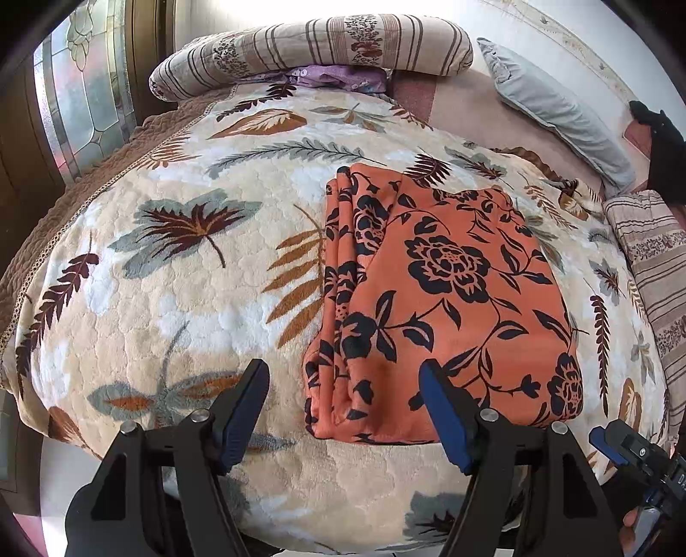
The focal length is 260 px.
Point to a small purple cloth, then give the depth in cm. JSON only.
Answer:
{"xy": [330, 77], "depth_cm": 42.3}

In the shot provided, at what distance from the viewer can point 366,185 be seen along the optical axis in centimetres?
21.7

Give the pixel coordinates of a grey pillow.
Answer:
(558, 107)

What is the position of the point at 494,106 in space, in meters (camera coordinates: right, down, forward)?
(0.383, -0.477, 0.452)

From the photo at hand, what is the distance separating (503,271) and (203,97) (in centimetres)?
70.0

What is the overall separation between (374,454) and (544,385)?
0.133 meters

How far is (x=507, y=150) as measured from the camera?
0.505 meters

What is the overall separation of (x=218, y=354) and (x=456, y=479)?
0.635ft

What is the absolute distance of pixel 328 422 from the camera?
5.35 inches

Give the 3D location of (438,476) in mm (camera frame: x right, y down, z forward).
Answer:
(68, 128, 145)

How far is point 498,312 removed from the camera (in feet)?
0.563

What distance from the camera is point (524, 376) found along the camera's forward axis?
0.480 feet

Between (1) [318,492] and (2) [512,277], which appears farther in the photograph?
(2) [512,277]

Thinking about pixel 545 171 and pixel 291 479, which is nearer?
pixel 291 479

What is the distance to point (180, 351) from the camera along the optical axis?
0.529ft

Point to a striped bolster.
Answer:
(313, 52)

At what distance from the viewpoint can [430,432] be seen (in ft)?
0.432

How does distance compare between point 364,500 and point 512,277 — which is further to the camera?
point 512,277

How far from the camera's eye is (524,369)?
15.0cm

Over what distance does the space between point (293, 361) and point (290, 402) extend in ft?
0.093
